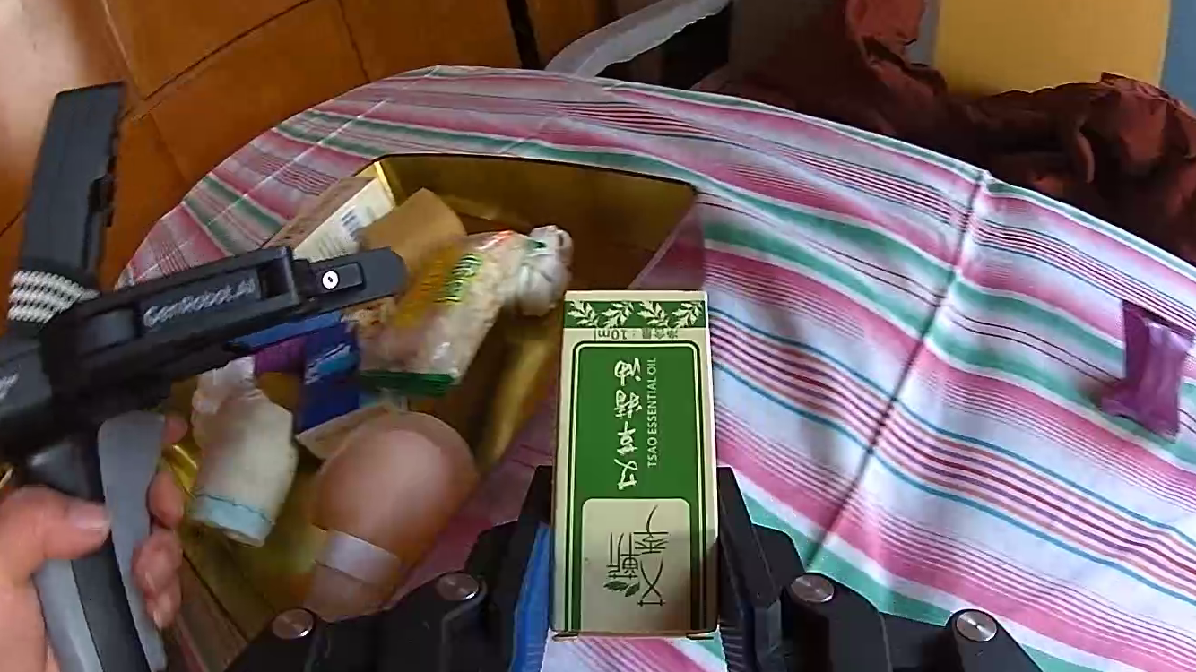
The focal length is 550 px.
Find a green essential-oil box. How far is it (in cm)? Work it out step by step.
Pixel: (636, 456)
Endpoints: (555, 463), (717, 464)
Span in pixels = √((717 - 555)² + (464 - 463)²) = 162 px
Real span ≈ 3.0 cm
Distance = focal length · real span / span in pixels = 550 · 3.0 / 162 = 10.2 cm
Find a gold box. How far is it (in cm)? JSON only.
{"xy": [546, 187], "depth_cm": 32.1}
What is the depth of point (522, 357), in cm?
27.4
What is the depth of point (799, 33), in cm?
69.3
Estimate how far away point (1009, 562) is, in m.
0.162
